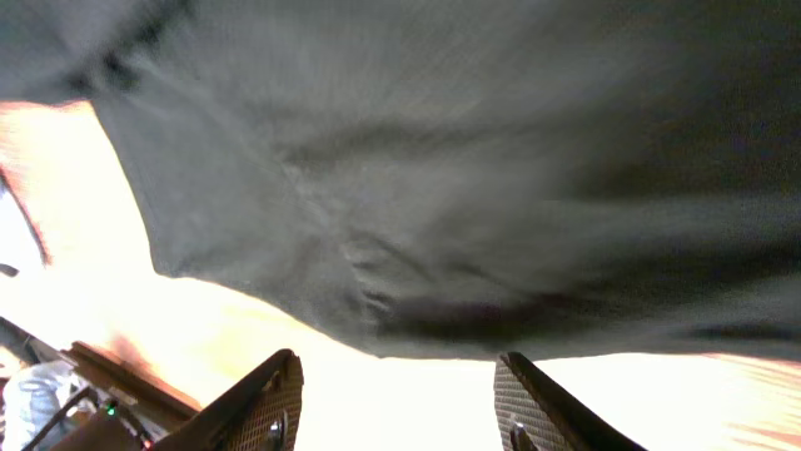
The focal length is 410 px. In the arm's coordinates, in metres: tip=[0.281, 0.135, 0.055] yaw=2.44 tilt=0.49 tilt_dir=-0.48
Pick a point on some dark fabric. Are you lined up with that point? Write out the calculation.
Dark fabric: pixel (484, 177)
Going straight down, the gripper lands at: (482, 239)
Error right in the image ≈ -0.002 m
Error up in the image ≈ 0.024 m
Image right, in the arm's axes = (cos(yaw), sin(yaw)) = (cos(2.44), sin(2.44)) = (-0.764, 0.645)
Image up, in the arm's axes = (-sin(yaw), cos(yaw)) = (-0.645, -0.764)
Move = error right * image right + error up * image up = -0.002 * (-0.764, 0.645) + 0.024 * (-0.645, -0.764) = (-0.014, -0.020) m
New position = tip + move = (0.281, 0.135) + (-0.014, -0.020) = (0.267, 0.115) m
Distance to move = sqrt((-0.014)^2 + (-0.020)^2) = 0.024 m
Lined up (within 0.02 m)? 0.024 >= 0.02, so no
